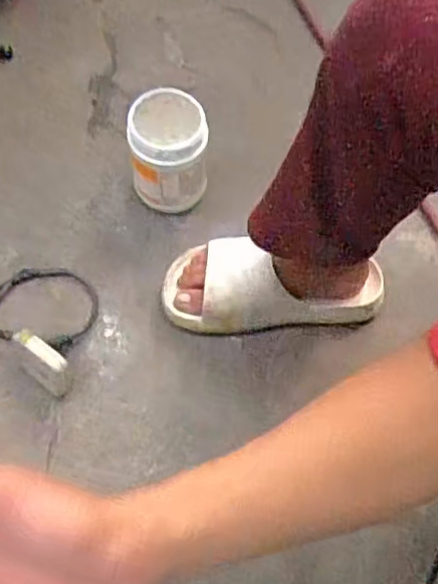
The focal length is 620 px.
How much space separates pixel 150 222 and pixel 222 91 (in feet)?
0.79

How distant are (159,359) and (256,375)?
118mm

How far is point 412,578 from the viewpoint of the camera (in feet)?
2.06

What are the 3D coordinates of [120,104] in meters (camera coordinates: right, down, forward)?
(-0.138, -0.261, 0.886)

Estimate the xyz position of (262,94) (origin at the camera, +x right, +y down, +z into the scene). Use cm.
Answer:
(6.6, -29.4, 94.8)

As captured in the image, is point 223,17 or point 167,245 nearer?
point 167,245

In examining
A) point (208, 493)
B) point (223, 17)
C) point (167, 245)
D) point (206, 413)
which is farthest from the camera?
point (223, 17)

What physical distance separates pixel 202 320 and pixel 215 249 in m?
0.09

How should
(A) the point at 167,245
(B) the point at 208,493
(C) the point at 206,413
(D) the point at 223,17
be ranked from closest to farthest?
(B) the point at 208,493 → (C) the point at 206,413 → (A) the point at 167,245 → (D) the point at 223,17

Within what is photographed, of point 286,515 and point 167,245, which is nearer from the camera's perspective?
point 286,515

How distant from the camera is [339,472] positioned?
12.53 inches

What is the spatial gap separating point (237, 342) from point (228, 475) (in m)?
0.44

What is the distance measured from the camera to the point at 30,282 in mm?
780

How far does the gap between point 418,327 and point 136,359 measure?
34.3cm

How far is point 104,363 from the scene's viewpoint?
74.4 centimetres

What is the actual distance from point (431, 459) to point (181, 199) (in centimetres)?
55.0

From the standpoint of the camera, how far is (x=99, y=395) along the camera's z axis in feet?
2.38

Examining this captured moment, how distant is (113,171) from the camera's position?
852mm

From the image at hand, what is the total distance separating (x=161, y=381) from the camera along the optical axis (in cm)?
73.2

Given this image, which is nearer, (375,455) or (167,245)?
(375,455)

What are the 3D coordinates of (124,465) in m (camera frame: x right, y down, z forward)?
(-0.106, 0.194, 0.687)

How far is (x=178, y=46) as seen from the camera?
92.0 centimetres

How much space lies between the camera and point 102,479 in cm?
68.2
